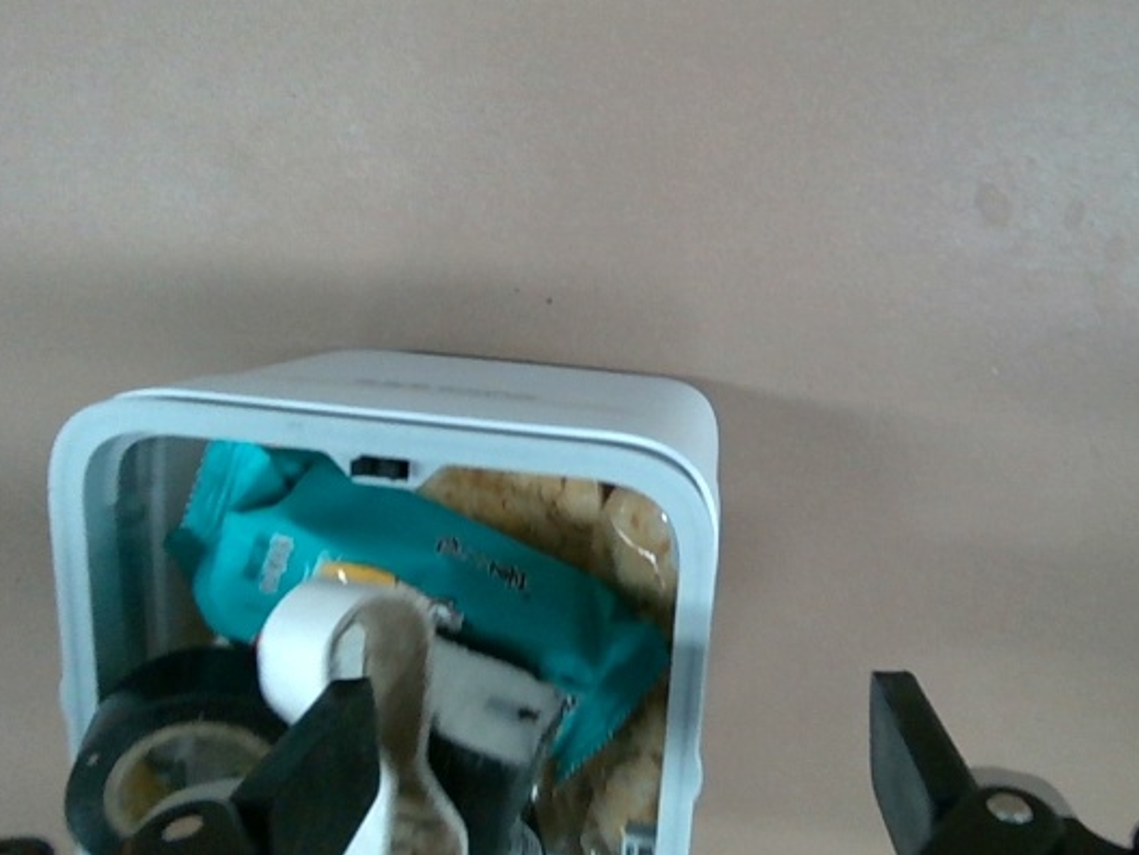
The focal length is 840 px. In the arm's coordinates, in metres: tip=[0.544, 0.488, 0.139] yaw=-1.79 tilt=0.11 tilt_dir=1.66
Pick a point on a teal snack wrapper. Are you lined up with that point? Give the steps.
Teal snack wrapper: at (270, 512)
Going straight down, the gripper lands at: (655, 596)
Error right in the image: about -0.083 m
Error up in the image: about 0.029 m
Image right, in the arm's axes = (cos(yaw), sin(yaw)) = (cos(-1.79), sin(-1.79)) = (-0.217, -0.976)
Image up, in the arm's axes = (-sin(yaw), cos(yaw)) = (0.976, -0.217)
Move = error right * image right + error up * image up = -0.083 * (-0.217, -0.976) + 0.029 * (0.976, -0.217) = (0.046, 0.075) m
New position = tip + move = (0.544, 0.488) + (0.046, 0.075) = (0.590, 0.563) m
Distance to move = sqrt(0.046^2 + 0.075^2) = 0.088 m
Lined up (within 0.02 m)? 0.088 >= 0.02, so no
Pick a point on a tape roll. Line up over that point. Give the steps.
Tape roll: at (188, 722)
Going straight down, the gripper lands at: (655, 596)
Error right in the image: about -0.099 m
Error up in the image: about -0.016 m
Image right, in the arm's axes = (cos(yaw), sin(yaw)) = (cos(-1.79), sin(-1.79)) = (-0.217, -0.976)
Image up, in the arm's axes = (-sin(yaw), cos(yaw)) = (0.976, -0.217)
Move = error right * image right + error up * image up = -0.099 * (-0.217, -0.976) + (-0.016) * (0.976, -0.217) = (0.006, 0.100) m
New position = tip + move = (0.544, 0.488) + (0.006, 0.100) = (0.550, 0.588) m
Distance to move = sqrt(0.006^2 + 0.100^2) = 0.100 m
Lined up already (within 0.02 m)? 0.100 >= 0.02, so no
